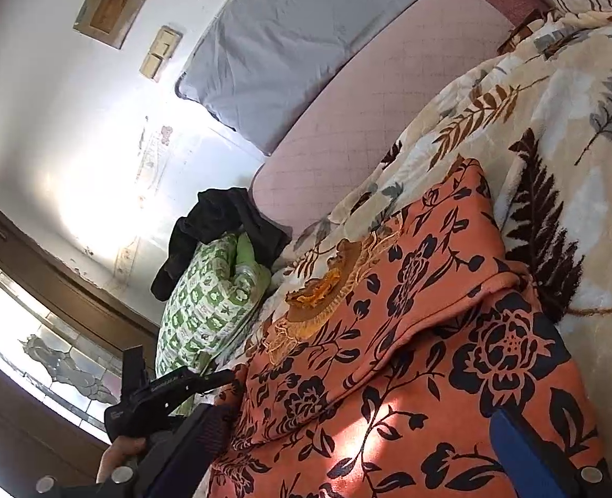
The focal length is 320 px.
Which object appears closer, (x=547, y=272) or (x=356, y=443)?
(x=547, y=272)

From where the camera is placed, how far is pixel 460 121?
0.390 m

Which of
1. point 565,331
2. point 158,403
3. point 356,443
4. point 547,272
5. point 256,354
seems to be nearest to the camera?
point 565,331

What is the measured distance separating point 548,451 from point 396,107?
1.787 feet

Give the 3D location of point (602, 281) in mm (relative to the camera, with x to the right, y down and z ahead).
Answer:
(153, 9, 115)

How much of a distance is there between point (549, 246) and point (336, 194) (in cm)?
46.3

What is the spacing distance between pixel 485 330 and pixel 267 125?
676 millimetres

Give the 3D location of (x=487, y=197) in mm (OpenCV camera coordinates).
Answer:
(141, -46, 226)

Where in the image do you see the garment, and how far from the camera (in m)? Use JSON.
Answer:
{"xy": [400, 386], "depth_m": 0.197}

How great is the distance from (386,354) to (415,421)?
0.174ft

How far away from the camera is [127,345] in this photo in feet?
4.026

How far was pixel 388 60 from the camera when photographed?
49.5cm

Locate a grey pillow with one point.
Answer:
[306,28]

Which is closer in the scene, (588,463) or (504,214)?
(588,463)

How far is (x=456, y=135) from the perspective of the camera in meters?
0.385

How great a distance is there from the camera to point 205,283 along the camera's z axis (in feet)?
2.203

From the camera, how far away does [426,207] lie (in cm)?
30.2

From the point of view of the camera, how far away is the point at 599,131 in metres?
0.163

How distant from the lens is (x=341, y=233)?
53.0 cm
